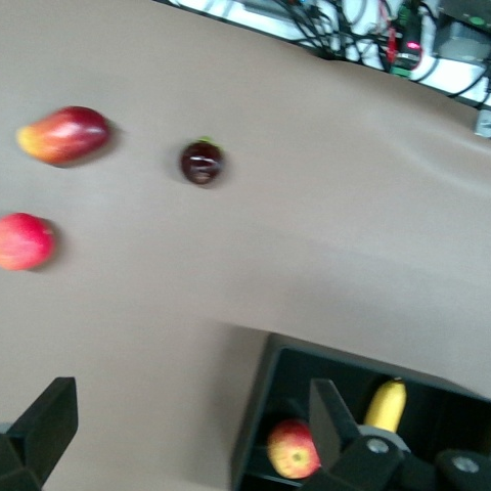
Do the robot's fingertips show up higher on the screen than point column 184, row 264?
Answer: no
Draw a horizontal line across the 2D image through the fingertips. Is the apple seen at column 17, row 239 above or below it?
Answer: above
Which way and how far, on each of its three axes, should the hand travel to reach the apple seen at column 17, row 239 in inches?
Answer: left by 9.8, up by 1.8, forward by 13.8
